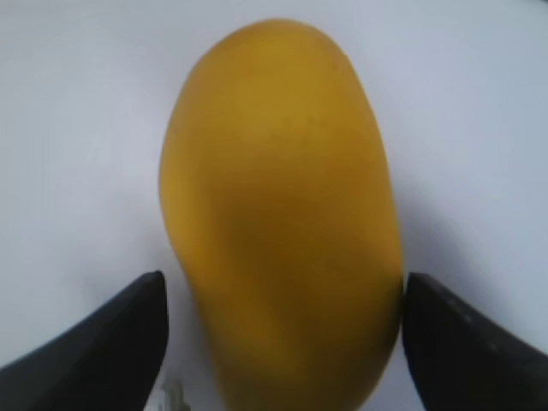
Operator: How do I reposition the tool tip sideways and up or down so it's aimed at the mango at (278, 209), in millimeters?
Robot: 2 millimetres to the left; 37 millimetres up.
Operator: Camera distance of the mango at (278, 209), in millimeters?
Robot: About 97 millimetres.
